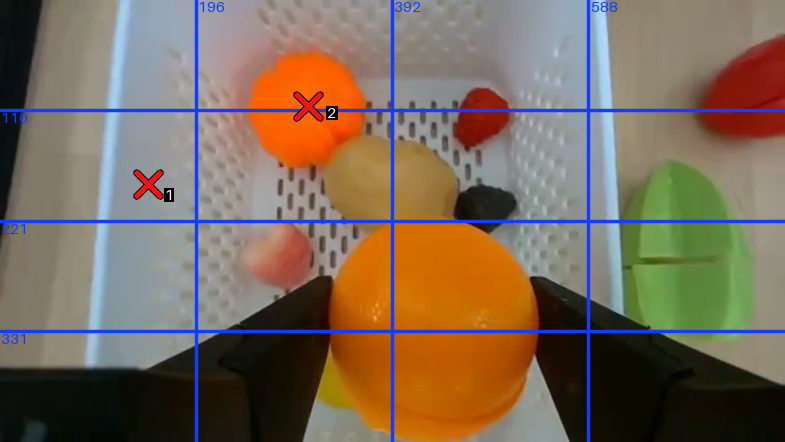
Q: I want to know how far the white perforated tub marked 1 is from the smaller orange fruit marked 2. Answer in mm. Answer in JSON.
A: {"answer_mm": 66}
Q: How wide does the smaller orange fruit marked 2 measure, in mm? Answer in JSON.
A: {"answer_mm": 50}
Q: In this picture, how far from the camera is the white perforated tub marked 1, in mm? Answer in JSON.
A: {"answer_mm": 136}
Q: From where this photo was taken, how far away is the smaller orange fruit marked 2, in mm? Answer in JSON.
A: {"answer_mm": 163}
